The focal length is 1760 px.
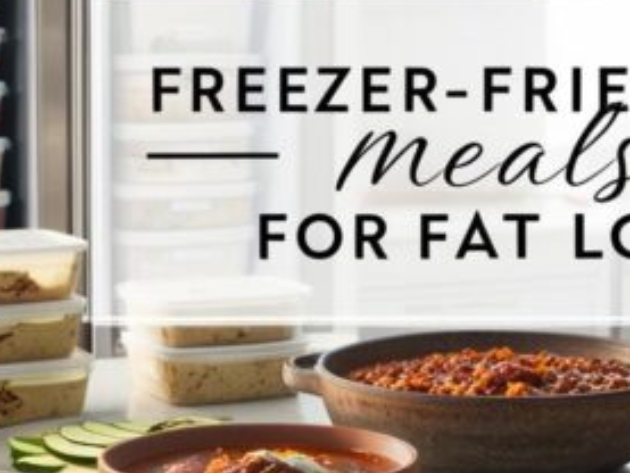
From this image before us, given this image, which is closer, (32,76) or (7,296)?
(7,296)

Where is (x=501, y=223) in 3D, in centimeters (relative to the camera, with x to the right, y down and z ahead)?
(20, -1, 191)

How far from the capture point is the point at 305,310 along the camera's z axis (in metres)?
2.09

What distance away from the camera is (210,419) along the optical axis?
6.35 ft

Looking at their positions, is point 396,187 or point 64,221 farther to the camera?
point 64,221

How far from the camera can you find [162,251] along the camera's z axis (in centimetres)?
342

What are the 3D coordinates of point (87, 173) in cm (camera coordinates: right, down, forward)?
(-43, -12, 344)

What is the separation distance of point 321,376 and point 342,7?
38.5 inches

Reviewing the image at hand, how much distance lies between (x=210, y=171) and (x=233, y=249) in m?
0.16

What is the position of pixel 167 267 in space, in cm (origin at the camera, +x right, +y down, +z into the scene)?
(-25, 5, 309)

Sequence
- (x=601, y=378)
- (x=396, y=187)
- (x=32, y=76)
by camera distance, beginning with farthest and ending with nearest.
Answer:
(x=32, y=76), (x=396, y=187), (x=601, y=378)

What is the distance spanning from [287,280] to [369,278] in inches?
6.9

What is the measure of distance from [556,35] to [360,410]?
1.73 feet

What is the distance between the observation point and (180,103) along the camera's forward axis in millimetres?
3448

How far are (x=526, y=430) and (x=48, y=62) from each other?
198 cm

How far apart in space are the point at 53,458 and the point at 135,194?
1.90 meters

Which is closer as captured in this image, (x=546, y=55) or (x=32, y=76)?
(x=546, y=55)

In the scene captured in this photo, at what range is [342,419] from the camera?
1.72 metres

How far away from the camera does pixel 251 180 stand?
3.66m

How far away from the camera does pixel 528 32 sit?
6.62ft

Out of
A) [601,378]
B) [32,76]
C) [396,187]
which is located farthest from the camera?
[32,76]

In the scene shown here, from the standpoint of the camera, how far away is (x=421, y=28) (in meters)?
2.14

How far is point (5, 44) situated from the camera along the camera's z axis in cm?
353
